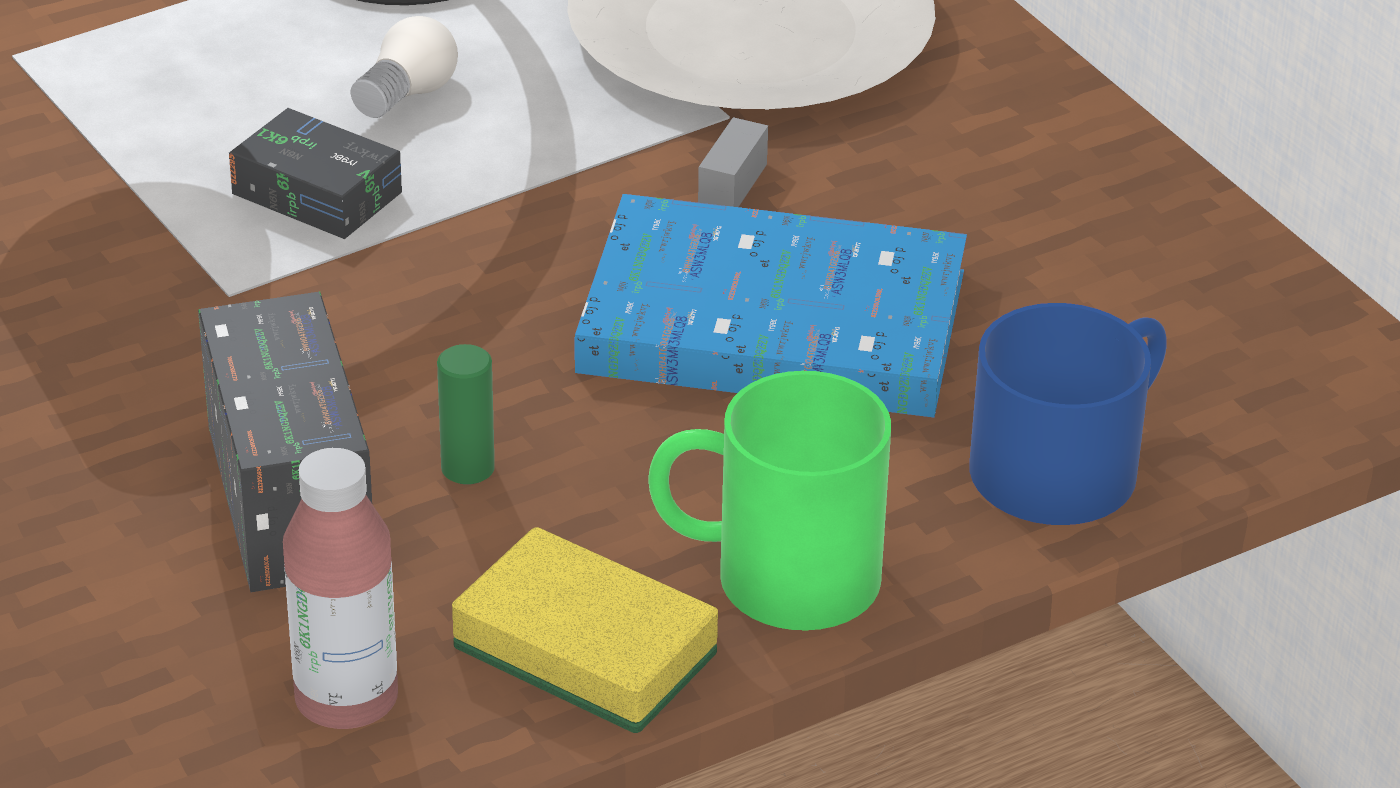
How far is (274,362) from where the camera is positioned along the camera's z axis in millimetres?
1736

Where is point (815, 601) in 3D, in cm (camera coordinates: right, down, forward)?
(5.6, 10.1, 169.5)

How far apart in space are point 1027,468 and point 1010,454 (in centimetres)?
1.1

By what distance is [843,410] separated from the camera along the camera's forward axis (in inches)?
67.41

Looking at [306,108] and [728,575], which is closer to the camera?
[728,575]

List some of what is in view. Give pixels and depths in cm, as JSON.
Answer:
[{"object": "mug", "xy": [792, 518], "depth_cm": 166.2}]

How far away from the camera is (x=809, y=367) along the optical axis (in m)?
1.831

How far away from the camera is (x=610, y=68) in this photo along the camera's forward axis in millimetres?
2057

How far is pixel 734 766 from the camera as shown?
249.3cm

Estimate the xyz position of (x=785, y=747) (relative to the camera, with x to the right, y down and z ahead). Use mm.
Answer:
(61, 254, 2509)

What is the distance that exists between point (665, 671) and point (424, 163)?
470mm

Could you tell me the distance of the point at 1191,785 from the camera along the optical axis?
248.6cm

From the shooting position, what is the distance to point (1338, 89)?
2191mm

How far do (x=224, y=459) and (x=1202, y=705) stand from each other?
1022 millimetres

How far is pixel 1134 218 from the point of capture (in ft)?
6.498

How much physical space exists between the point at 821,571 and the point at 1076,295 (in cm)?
31.5

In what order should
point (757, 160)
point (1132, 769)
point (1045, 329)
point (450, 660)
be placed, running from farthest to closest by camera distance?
point (1132, 769)
point (757, 160)
point (1045, 329)
point (450, 660)

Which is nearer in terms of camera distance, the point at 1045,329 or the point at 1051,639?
the point at 1045,329
